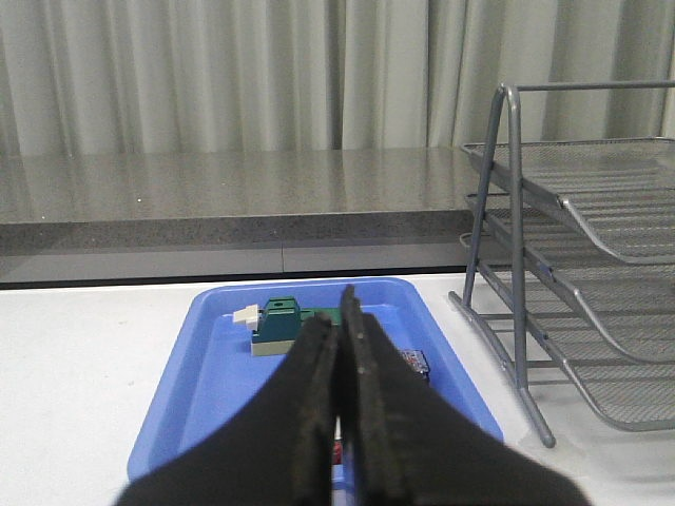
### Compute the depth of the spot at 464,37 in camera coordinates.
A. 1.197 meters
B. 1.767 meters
A. 1.197 meters

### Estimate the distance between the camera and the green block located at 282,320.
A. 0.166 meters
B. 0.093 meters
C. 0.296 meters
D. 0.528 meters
D. 0.528 meters

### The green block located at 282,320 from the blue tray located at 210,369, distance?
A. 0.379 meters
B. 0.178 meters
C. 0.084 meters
C. 0.084 meters

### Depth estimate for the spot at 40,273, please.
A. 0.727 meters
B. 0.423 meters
A. 0.727 meters

